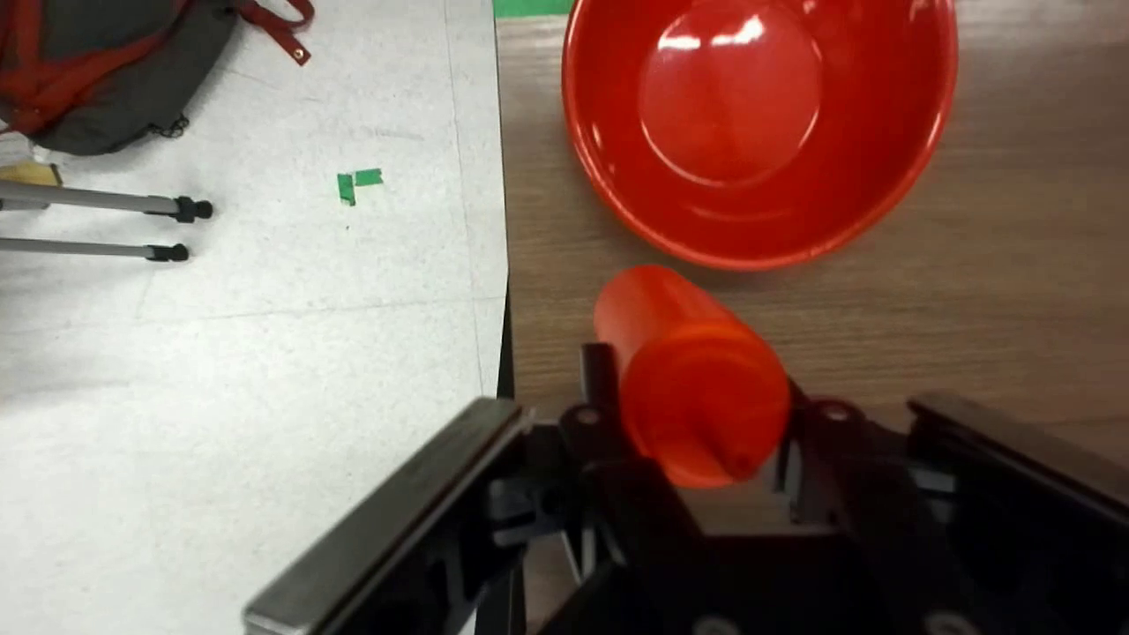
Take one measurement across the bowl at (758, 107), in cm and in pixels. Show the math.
Physical size ≈ 14.7 cm
Opposite edges: (570, 135), (938, 135)
Size in the image = 938 − 570 = 368 px
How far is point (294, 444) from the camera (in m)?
1.094
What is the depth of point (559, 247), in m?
0.337
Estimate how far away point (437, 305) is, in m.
1.046
